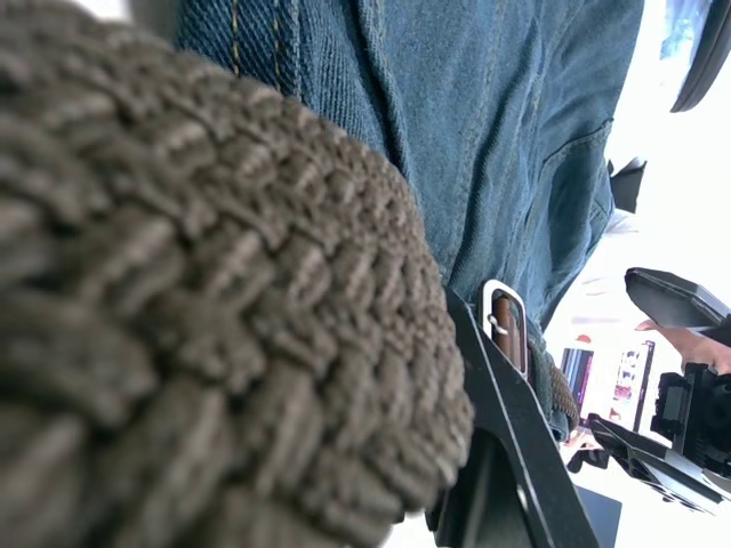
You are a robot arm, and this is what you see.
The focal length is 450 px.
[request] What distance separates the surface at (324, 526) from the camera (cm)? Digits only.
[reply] 4.4
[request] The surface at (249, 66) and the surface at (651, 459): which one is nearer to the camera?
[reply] surface at (249, 66)
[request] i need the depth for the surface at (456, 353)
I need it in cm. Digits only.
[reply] 6.7
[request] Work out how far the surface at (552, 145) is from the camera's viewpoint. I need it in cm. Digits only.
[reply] 28.9
